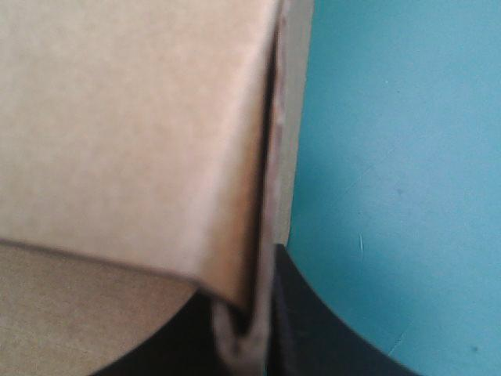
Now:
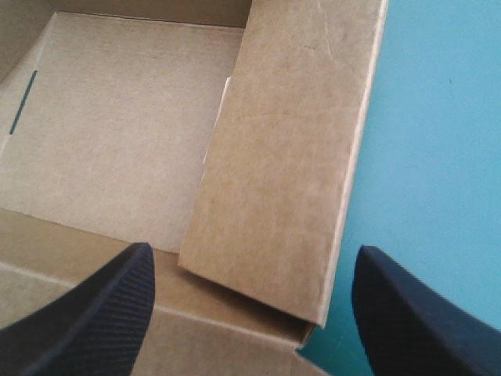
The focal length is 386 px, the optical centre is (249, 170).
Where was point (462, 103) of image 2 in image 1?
out of view
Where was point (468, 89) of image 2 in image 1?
out of view
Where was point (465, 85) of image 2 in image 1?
out of view
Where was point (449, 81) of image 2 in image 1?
out of view
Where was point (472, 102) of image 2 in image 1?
out of view
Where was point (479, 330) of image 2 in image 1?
on the gripper
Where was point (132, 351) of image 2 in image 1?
on the gripper
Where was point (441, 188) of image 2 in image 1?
out of view
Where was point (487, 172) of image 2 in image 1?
out of view
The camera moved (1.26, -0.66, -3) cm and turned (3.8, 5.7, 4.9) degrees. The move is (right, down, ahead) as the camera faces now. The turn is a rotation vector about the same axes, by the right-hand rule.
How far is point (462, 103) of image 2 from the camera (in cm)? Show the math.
Same point in image 1: out of view, so can't triangulate
Estimated depth ≈ 26.3 cm
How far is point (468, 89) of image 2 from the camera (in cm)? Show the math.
Same point in image 1: out of view, so can't triangulate
Estimated depth ≈ 26.5 cm
